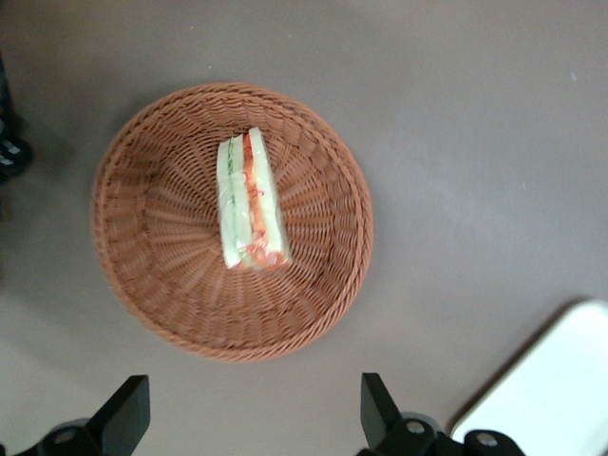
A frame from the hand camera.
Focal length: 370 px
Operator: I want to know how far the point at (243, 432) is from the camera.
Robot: Roughly 49.5 cm.
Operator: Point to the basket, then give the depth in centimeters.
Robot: (161, 284), 42.7 cm
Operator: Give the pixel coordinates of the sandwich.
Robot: (249, 204)
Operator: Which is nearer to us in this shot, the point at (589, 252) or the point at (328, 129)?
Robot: The point at (328, 129).
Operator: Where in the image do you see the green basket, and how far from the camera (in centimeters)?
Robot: I can't find the green basket in this picture.
